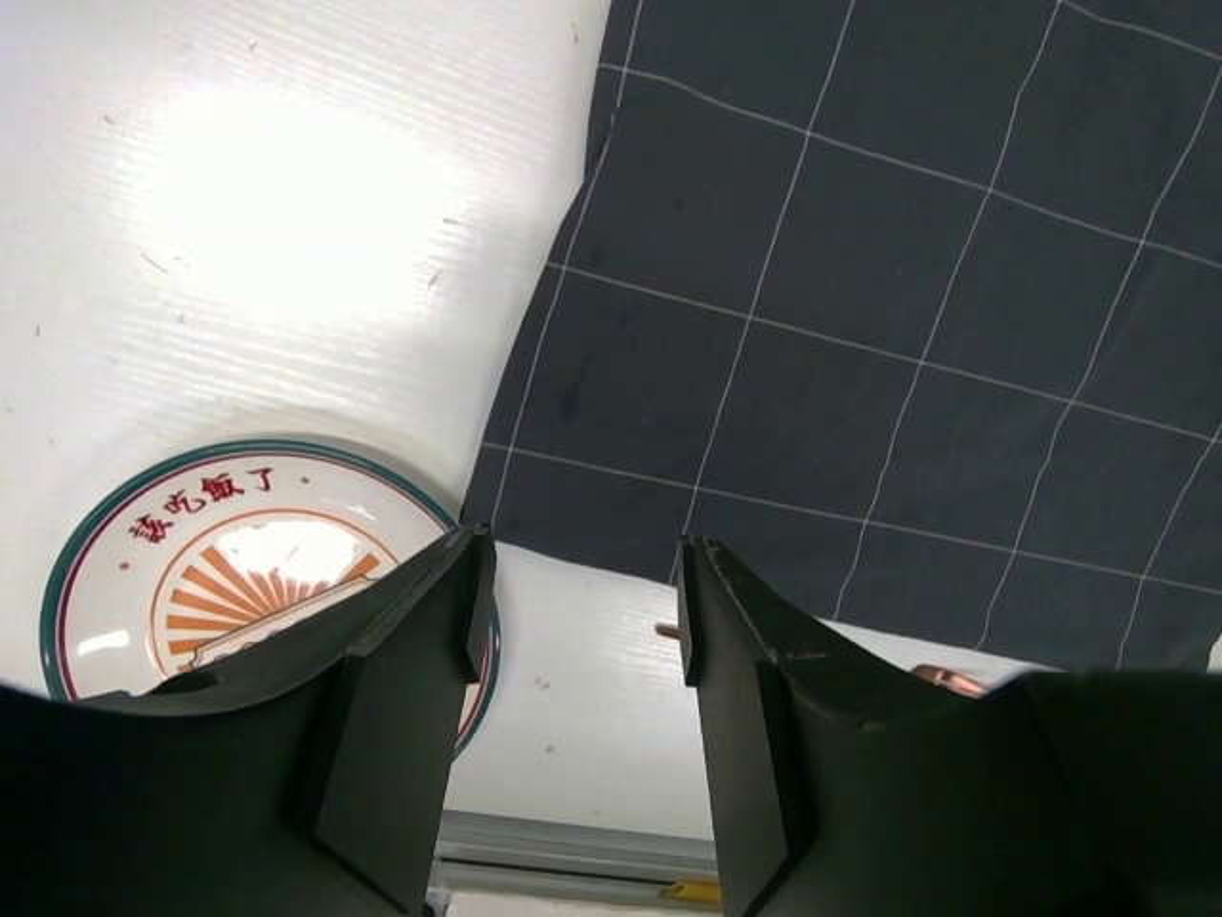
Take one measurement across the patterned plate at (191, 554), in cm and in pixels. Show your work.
Physical size: about 16.9 cm
Edges: (40, 637), (381, 466)
Apparent size = sqrt((381 - 40)^2 + (637 - 466)^2) = 381 px
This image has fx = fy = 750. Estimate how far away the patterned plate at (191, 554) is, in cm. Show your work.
Distance from the camera = focal length * physical size / apparent size = 750 * 16.9 / 381 = 33.3 cm
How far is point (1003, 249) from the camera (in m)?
0.375
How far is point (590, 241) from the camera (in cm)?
33.6
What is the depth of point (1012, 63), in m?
0.350
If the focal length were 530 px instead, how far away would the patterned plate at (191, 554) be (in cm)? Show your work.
Distance from the camera = focal length * physical size / apparent size = 530 * 16.9 / 381 = 23.5 cm
